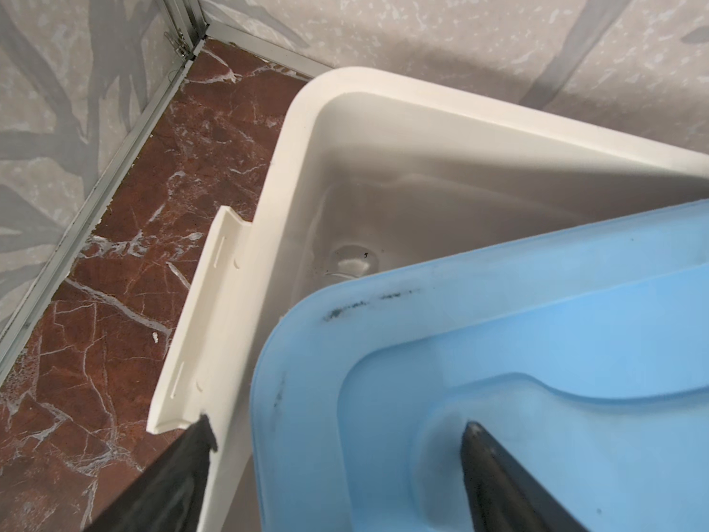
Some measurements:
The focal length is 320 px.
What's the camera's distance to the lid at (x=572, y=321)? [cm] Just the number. 10.9
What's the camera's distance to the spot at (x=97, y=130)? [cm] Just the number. 32.1
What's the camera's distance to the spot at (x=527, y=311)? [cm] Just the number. 10.5
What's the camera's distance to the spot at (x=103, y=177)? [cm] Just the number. 34.4
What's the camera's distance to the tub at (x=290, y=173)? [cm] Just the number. 13.8
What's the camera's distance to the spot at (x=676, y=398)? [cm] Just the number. 11.3
